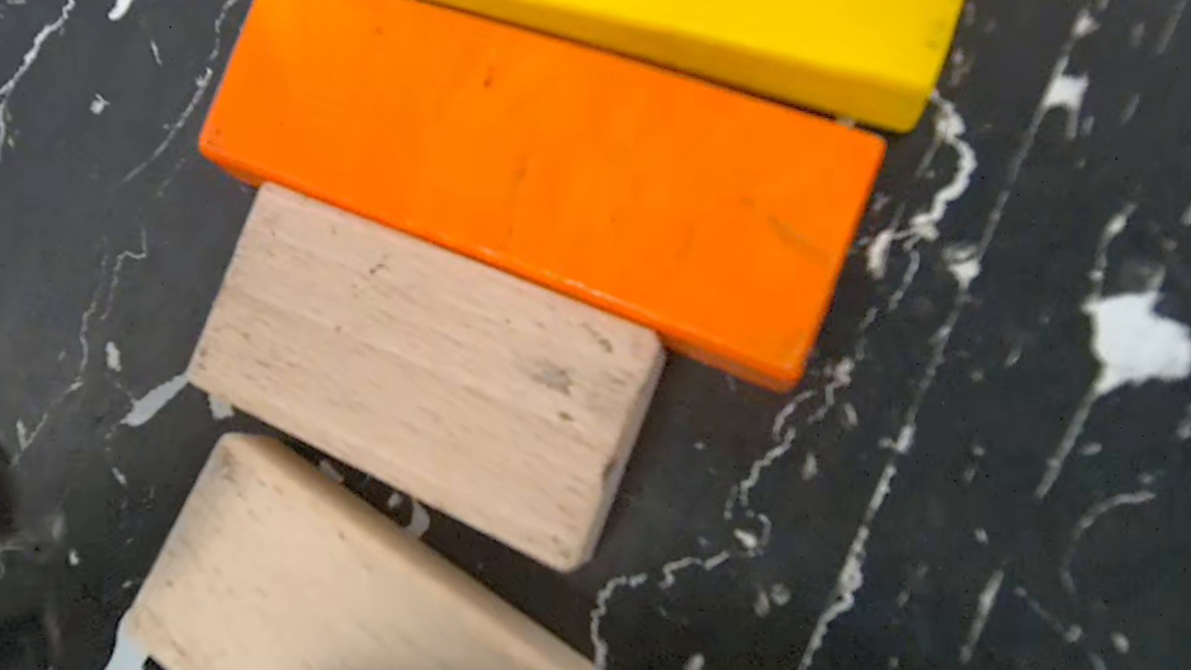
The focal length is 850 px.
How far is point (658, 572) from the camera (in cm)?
11.1
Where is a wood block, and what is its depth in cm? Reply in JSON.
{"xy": [354, 655], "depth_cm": 10.5}
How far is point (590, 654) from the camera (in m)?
0.11
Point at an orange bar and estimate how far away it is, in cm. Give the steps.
Location: (617, 179)
Edge pixels: (240, 37), (840, 268)
Size in the image = sqrt((840 - 240)^2 + (268 - 37)^2) = 643 px
True size ≈ 8.8 cm
Depth = focal length * true size / size in the image = 850 * 8.8 / 643 = 11.6 cm
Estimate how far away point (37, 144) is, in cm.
15.3
